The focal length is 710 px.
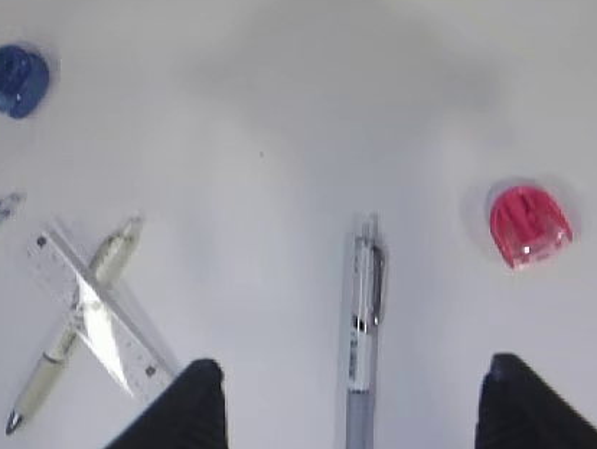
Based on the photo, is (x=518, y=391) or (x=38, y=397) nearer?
(x=518, y=391)

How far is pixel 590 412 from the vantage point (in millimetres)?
355

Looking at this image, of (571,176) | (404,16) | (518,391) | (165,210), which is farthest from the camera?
(165,210)

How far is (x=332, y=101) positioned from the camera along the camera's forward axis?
1.316ft

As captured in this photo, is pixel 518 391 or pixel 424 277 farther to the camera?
pixel 424 277

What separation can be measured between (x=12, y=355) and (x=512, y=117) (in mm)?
328

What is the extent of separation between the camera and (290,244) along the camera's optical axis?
404 millimetres

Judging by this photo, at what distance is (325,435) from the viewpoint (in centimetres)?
39.3

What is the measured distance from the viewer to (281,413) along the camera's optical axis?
0.40 m

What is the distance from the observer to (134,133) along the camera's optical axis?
434mm

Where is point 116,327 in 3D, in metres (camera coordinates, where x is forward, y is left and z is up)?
(0.425, 0.106, -0.060)

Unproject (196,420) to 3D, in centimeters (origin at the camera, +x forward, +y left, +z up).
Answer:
(10.1, 1.4, -2.7)

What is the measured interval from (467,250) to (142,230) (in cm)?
19.1

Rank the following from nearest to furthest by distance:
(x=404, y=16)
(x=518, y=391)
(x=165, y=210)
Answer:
(x=518, y=391) < (x=404, y=16) < (x=165, y=210)

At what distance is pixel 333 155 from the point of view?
1.310 feet

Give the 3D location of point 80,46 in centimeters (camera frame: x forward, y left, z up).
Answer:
(44.6, 13.2, 10.8)

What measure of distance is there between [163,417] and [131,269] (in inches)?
13.48

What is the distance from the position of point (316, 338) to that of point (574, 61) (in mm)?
205

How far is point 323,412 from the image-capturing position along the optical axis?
1.293 feet

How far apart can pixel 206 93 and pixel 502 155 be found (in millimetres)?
175

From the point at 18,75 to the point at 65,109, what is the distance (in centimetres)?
3.2

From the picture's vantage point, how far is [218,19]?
1.387 ft
